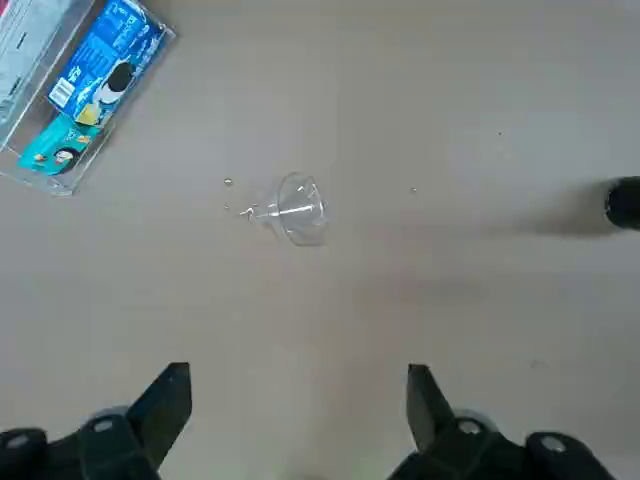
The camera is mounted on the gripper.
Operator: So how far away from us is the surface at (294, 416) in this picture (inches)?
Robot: approx. 27.3 in
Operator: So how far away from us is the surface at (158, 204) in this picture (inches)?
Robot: approx. 25.0 in
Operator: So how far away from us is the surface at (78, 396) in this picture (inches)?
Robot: approx. 27.2 in
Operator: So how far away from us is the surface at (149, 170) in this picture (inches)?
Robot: approx. 24.7 in
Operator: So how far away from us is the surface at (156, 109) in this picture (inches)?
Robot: approx. 24.1 in
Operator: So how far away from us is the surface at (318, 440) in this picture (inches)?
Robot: approx. 27.6 in
